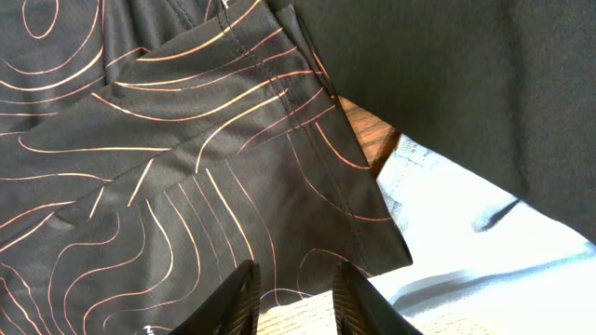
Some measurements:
<question>Which way should I jog the tool to line it up with the black garment at x=193, y=172, left or right?</question>
<answer>left</answer>
<question>If I'm looking through this camera, how far away is the black garment at x=193, y=172, in centimetres? Digits only.</question>
<answer>15.2</answer>
